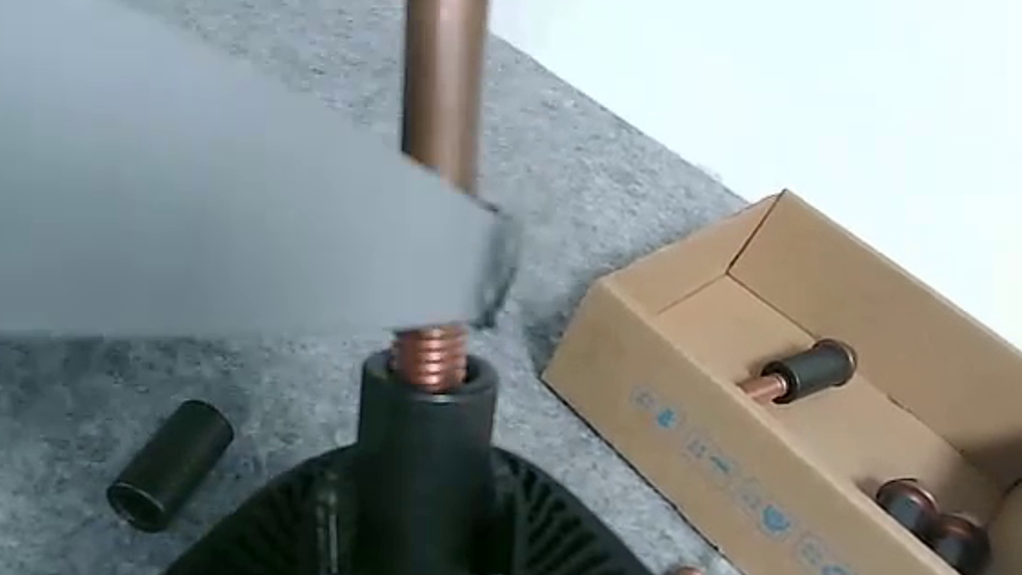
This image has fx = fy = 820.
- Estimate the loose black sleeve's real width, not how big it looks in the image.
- Roughly 0.7 inches
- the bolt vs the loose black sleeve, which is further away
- The loose black sleeve
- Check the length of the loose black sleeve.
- Roughly 1.5 inches
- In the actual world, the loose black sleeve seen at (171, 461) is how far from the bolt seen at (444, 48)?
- Roughly 6.3 inches
